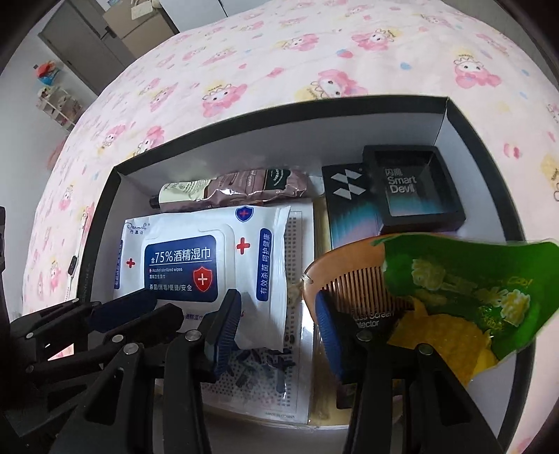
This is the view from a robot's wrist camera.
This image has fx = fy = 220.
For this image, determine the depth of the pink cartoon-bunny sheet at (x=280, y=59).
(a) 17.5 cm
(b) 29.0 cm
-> b
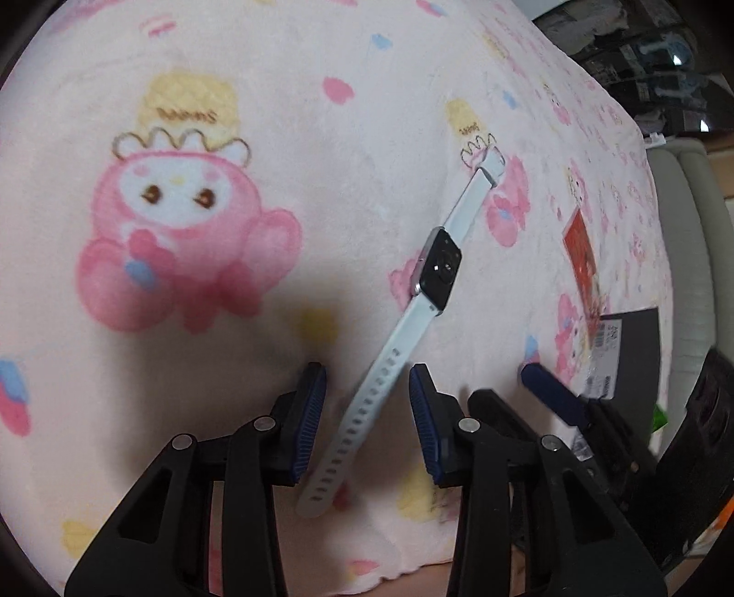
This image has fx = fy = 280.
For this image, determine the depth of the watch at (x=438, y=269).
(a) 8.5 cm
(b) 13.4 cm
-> b
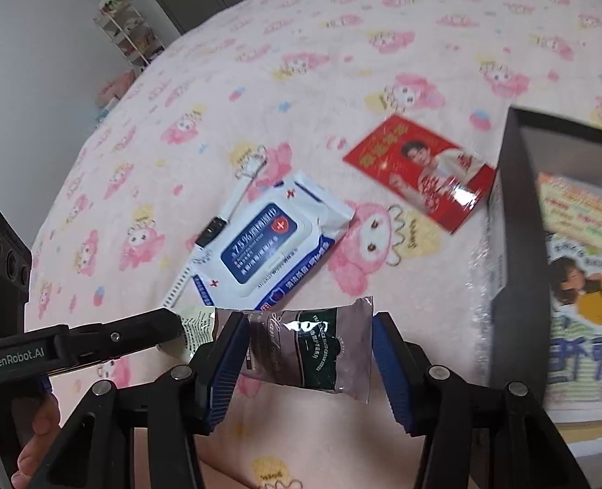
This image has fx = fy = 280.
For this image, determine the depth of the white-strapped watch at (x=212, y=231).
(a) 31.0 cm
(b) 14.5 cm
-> a
